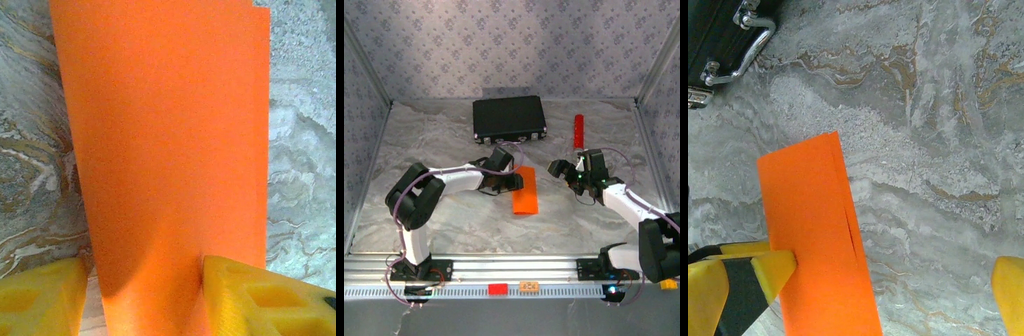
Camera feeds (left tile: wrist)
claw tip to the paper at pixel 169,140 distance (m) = 0.045
